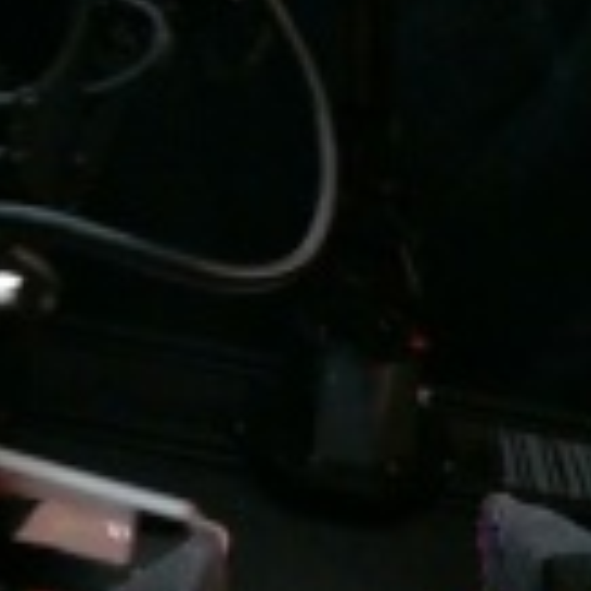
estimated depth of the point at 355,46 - 63.6 centimeters
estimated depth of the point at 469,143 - 89.5 centimeters
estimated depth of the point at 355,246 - 69.7 centimeters
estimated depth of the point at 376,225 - 69.1 centimeters
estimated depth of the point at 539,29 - 86.7 centimeters
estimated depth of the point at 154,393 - 84.9 centimeters
